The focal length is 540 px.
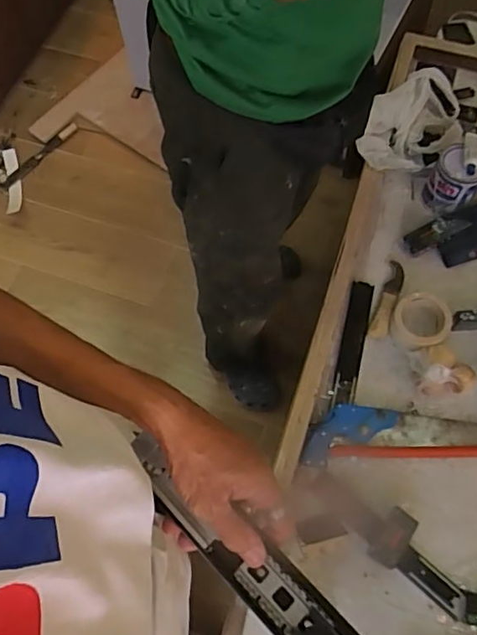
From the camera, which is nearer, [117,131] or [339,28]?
[339,28]

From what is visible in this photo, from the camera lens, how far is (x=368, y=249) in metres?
1.186

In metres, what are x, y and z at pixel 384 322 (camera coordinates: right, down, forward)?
(0.290, 0.008, 1.095)

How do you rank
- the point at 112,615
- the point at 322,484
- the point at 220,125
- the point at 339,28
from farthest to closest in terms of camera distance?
the point at 322,484 > the point at 220,125 > the point at 339,28 > the point at 112,615

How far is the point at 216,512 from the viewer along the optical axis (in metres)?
0.393

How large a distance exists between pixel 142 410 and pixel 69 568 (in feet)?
0.436

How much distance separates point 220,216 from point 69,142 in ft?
3.607

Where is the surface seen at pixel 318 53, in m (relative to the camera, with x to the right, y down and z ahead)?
(0.093, -0.307, 0.622)

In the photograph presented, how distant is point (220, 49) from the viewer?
22.53 inches

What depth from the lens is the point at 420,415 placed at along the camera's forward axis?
40.31 inches

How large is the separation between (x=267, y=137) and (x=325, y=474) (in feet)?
1.998

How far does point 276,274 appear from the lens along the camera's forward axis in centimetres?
89.8

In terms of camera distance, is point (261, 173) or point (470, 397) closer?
point (261, 173)

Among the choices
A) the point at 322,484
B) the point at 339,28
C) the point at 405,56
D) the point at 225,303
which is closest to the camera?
the point at 339,28

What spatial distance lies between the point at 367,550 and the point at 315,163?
62.0cm

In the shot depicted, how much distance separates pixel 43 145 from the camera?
1657 mm

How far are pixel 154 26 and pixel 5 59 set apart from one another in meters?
1.213

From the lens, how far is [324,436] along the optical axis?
99.8cm

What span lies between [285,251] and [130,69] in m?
0.822

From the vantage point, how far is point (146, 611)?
324 mm

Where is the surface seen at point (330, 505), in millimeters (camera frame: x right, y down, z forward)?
(156, 318, 940)

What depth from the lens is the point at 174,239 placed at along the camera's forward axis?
5.187 feet

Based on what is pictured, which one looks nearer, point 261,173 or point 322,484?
point 261,173
